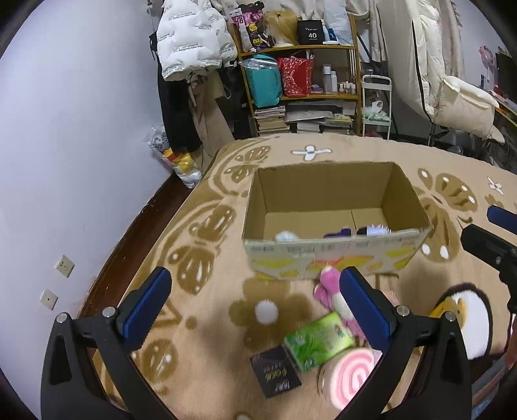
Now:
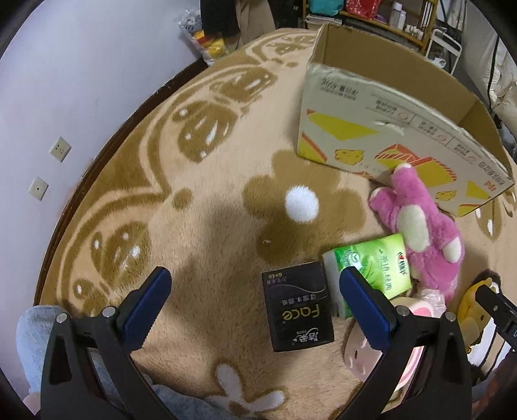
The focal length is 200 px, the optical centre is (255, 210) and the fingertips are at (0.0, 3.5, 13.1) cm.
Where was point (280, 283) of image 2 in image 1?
[260, 361]
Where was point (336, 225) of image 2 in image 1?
[290, 318]
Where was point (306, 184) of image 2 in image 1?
[267, 298]
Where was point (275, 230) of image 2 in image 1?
[252, 331]
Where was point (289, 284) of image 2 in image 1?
[265, 360]
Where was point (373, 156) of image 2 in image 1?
[304, 269]
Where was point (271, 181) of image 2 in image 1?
[244, 303]
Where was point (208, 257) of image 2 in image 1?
[216, 355]
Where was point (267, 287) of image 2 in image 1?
[253, 364]
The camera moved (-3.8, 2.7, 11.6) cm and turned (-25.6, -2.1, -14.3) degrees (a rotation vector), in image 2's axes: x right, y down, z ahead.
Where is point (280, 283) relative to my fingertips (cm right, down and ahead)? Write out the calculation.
Same point in image 1: (260, 361)
Lens distortion: too large to triangulate
Depth: about 13.8 cm
Right of the camera: about 1.8 cm
Down from the camera: about 5.3 cm
From the fingertips = (right, down, depth) - fingertips = (1.8, 5.3, 13.8) - (0.0, 3.5, 13.1) = (1.8, 1.8, 0.7) cm
If I closed now, would that point be between the fingertips? no
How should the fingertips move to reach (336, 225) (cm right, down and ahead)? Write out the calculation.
Same point in image 1: (290, 318)
Lens distortion: large, but it has little effect on this depth
Corrected for the turn = (290, 318) rotated by (25.6, 2.1, 14.3) degrees = (279, 226)
Shift in x = 279 - 336 = -57 px
Pixels from centre = 279 - 255 = 24 px
Depth = (focal length * move right - pixels from centre * move ahead) / shift = (200 * (-3.8) - 24 * 11.6) / (-57) = (-760 - 278.4) / (-57) = -1038.4 / (-57) = 18.2 cm
Right of the camera: about 7.8 cm
Down from the camera: about 1.4 cm
From the fingertips = (right, down, depth) - fingertips = (7.8, 1.4, 18.2) - (0.0, 3.5, 13.1) = (7.8, -2.1, 5.1) cm
If I closed now, would that point be between the fingertips? no
